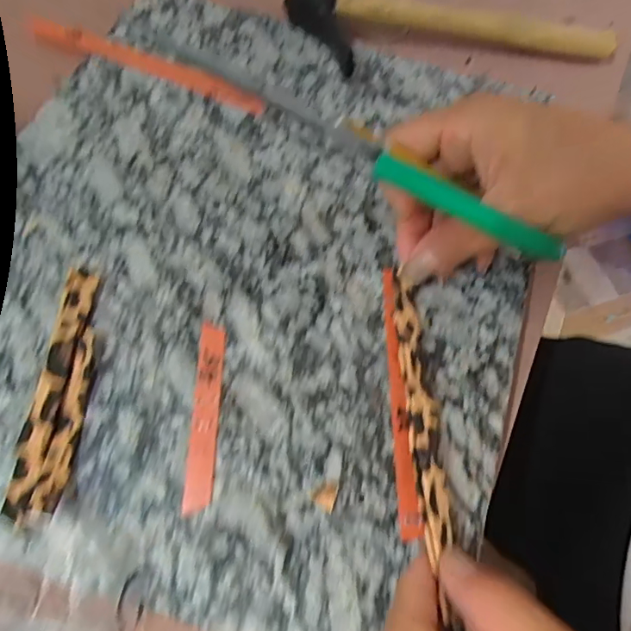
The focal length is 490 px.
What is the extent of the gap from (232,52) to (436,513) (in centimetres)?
31.0

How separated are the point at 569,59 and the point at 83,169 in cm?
35.0

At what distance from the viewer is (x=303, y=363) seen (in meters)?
0.240

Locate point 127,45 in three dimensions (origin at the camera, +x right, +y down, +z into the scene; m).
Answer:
(-0.126, -0.181, 0.328)

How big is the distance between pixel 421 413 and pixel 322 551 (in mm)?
72

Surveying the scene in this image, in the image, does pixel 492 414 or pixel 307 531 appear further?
pixel 492 414

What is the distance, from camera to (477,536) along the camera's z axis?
0.210m

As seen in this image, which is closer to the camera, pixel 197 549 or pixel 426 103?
pixel 197 549

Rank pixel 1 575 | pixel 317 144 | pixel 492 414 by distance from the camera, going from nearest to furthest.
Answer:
pixel 1 575 → pixel 492 414 → pixel 317 144

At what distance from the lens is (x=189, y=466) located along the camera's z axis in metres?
0.213

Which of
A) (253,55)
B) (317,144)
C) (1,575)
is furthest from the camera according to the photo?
(253,55)

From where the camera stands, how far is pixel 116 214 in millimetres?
270

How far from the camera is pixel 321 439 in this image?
0.224 metres

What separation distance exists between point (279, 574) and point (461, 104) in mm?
213

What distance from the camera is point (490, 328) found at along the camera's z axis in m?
0.254

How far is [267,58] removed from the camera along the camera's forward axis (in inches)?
13.03

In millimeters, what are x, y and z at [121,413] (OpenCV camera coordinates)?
(-88, 44, 223)

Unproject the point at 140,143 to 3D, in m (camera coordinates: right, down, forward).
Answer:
(-0.104, -0.102, 0.292)

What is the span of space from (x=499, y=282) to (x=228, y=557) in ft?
0.624

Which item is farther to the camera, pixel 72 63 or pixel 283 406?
pixel 72 63

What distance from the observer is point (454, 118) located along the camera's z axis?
21.6cm

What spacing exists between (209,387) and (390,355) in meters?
0.089

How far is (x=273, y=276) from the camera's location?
0.259 m
